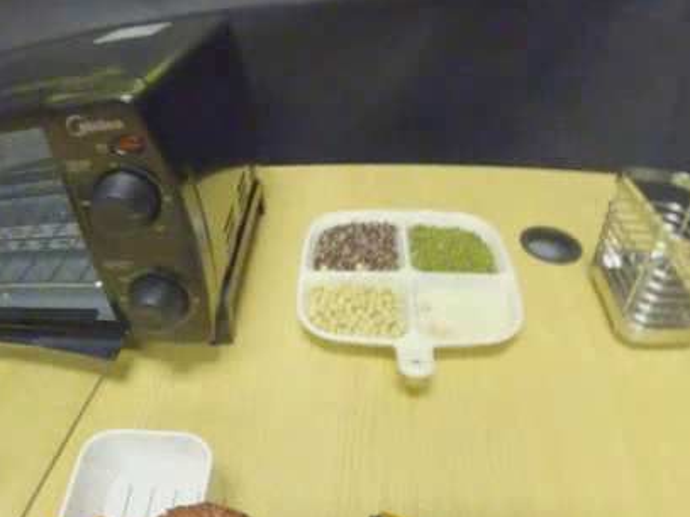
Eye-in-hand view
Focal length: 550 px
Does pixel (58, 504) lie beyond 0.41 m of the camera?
no
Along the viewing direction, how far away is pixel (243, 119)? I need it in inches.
approx. 17.0 in
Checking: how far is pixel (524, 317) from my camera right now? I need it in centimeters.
approx. 38.6 cm
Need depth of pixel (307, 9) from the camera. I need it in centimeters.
approx. 55.3 cm
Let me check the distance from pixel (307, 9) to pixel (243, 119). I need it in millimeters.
approx. 231 mm
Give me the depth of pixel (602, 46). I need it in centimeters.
approx. 58.0 cm
